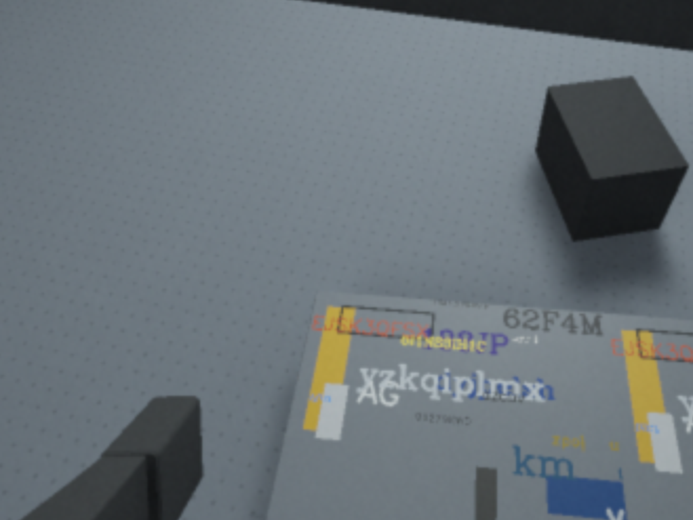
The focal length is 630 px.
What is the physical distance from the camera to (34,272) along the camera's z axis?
41.4cm

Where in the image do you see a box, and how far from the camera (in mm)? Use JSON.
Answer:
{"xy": [536, 478], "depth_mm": 272}

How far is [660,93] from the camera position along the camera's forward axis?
0.453 meters

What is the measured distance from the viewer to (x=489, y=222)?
0.401 metres

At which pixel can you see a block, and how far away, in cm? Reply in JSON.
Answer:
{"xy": [607, 158], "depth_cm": 34.4}

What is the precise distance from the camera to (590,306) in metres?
0.361

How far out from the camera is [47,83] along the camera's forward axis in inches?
20.47

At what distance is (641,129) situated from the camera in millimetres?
354

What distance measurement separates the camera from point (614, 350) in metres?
0.298
